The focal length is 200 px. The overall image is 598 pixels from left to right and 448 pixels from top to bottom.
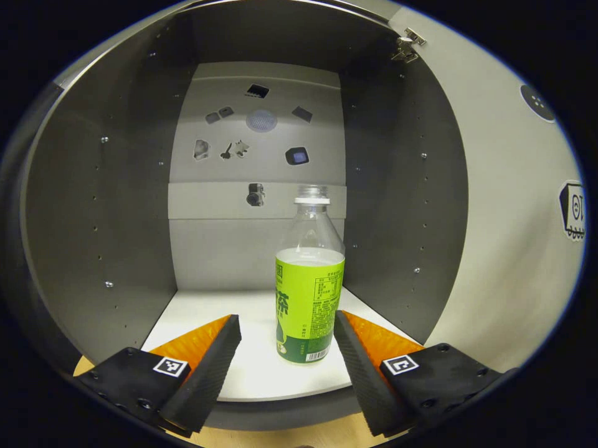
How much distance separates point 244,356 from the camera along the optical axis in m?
0.178

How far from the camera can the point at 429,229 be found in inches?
7.88

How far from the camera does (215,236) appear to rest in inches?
13.48

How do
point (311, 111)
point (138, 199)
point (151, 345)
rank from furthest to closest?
point (311, 111)
point (138, 199)
point (151, 345)

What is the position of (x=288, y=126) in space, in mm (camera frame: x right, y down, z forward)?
(-20, -233, 369)

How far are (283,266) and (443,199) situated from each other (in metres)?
0.189

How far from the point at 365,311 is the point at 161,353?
310 millimetres

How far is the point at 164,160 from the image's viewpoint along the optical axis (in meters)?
0.276

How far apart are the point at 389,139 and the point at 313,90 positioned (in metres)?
0.254

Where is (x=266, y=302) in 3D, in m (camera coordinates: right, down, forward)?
(-0.057, 0.160, 0.327)

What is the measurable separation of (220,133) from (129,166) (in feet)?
0.689

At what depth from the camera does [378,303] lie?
0.289 m

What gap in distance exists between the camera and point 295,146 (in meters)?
0.379

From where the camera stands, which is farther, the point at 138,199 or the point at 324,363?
the point at 138,199

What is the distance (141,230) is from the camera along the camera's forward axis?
0.700 feet

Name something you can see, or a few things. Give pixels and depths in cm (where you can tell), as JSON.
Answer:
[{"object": "white cabinet floor", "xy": [256, 373], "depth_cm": 15.1}, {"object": "bottle", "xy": [309, 292], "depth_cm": 16.1}, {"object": "open cabinet", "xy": [100, 205]}]

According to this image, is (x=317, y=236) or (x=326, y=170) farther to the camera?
(x=326, y=170)

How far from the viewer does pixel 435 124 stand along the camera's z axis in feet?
0.533
